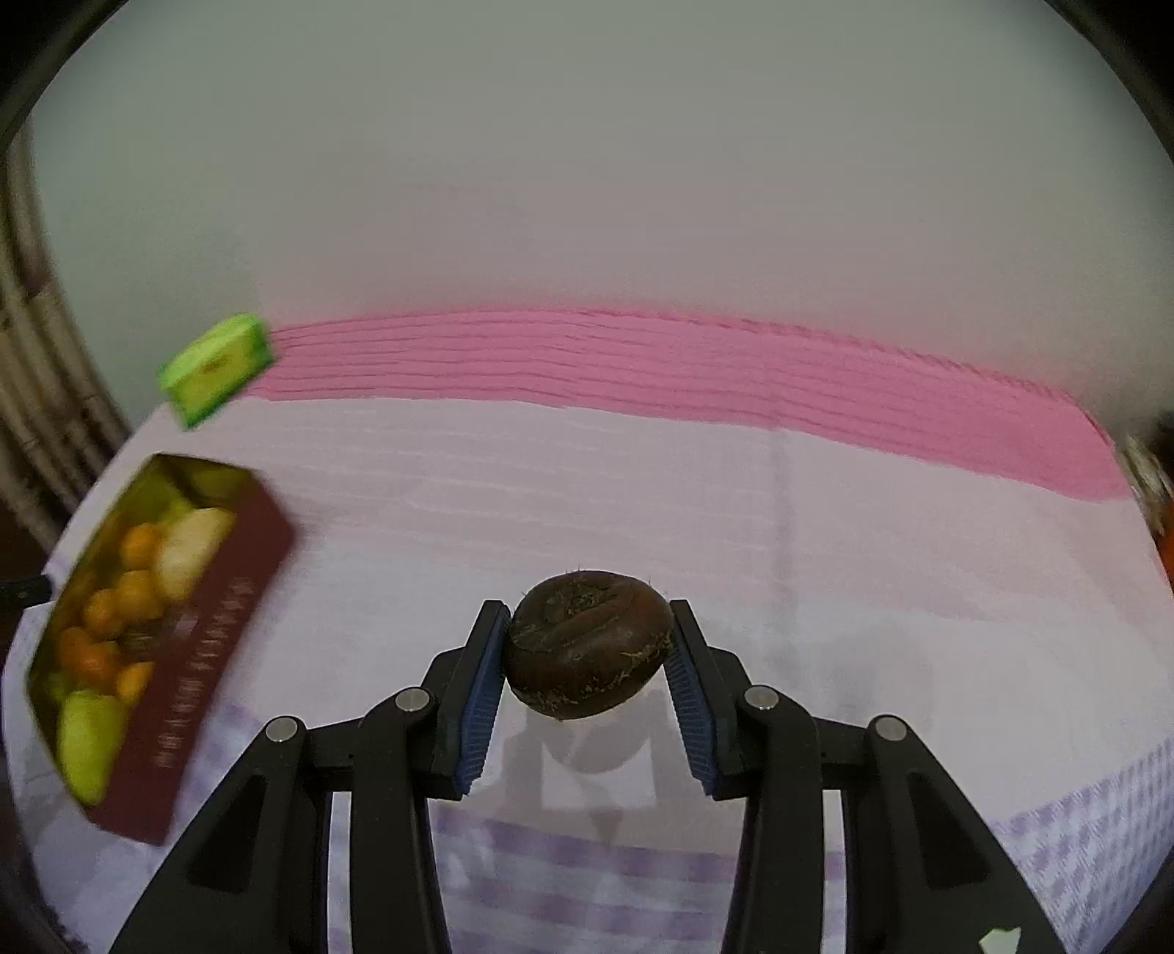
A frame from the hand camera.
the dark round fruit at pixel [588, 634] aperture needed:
4 centimeters
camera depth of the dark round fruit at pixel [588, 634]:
10 centimeters
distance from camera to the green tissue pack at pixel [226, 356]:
35 centimeters
